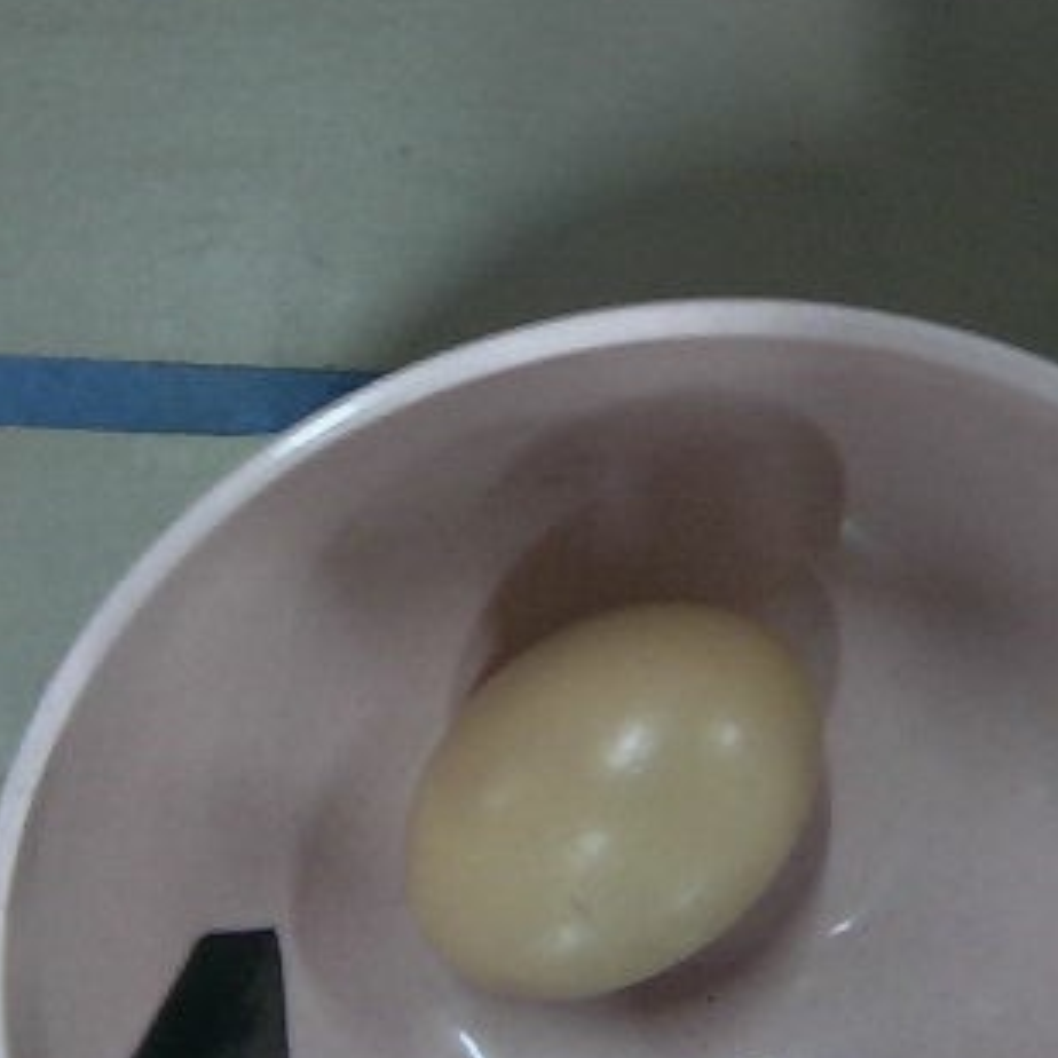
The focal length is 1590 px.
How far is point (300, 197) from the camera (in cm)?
21.2
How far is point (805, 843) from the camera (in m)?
0.22
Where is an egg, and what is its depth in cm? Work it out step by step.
Position in the image: (613, 798)
Opposite edges: (450, 961), (776, 635)
Size in the image = √((776 - 450)² + (961 - 635)²) = 461 px
Physical size ≈ 5.6 cm
Depth = focal length × physical size / size in the image = 1590 × 5.6 / 461 = 19.3 cm
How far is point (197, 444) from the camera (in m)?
0.22
